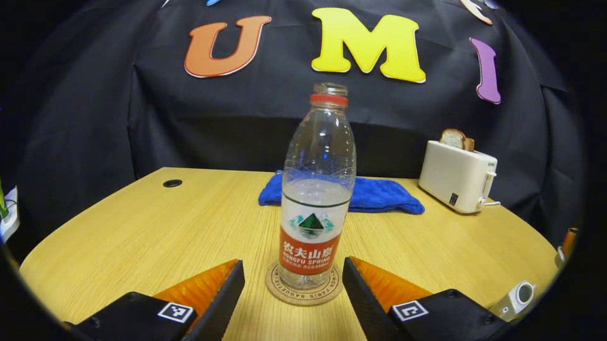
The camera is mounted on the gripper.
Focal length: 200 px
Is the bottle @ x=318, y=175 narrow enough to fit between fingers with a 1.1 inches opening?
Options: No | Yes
No
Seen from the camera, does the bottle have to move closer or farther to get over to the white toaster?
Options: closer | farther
farther
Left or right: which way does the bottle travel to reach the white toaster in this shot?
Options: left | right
right
